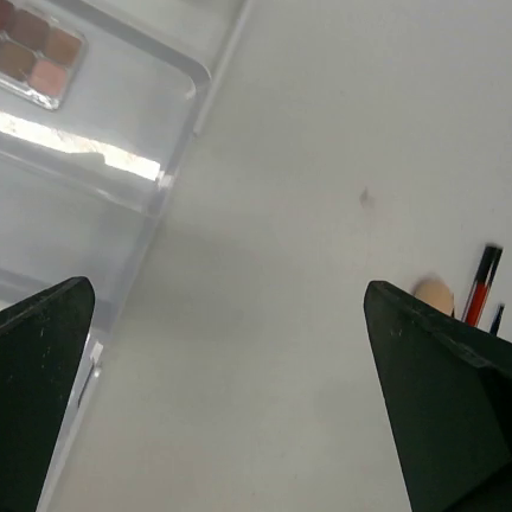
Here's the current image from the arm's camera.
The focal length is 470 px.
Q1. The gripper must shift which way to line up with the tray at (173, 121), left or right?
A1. left

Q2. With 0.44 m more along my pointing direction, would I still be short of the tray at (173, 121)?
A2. nope

